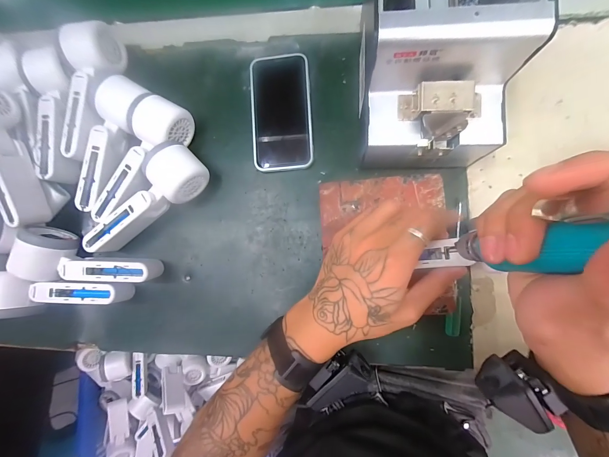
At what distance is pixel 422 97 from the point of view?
24.9 centimetres

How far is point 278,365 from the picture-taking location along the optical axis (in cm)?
25.9

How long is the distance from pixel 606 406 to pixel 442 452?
21.7cm

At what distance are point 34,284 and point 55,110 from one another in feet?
0.680

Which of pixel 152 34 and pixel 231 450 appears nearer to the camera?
pixel 231 450

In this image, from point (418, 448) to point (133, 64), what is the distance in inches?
23.63

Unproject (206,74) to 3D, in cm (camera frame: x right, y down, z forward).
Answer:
(-12.9, -20.3, 38.0)

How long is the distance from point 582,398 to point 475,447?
30.2cm

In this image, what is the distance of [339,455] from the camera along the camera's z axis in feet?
1.113

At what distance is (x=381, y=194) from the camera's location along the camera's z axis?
1.006ft

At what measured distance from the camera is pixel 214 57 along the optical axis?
380 mm

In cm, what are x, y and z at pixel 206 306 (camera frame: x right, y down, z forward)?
(-12.1, 9.6, 35.7)

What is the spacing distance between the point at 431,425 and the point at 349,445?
117 millimetres

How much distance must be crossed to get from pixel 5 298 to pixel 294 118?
392 millimetres

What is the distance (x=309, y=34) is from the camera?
0.369 metres

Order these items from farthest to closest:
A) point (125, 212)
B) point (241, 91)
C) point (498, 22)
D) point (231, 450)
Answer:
point (241, 91) → point (125, 212) → point (231, 450) → point (498, 22)

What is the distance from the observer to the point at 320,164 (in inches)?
13.94

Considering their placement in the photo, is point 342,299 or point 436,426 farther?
point 436,426

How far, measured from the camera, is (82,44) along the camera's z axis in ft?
1.103

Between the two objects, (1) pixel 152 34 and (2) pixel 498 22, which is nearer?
(2) pixel 498 22

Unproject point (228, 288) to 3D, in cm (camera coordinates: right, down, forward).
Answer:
(-9.4, 7.4, 35.9)

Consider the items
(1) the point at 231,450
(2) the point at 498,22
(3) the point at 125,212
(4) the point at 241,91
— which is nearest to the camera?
(2) the point at 498,22

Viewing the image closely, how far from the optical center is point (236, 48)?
0.371 meters
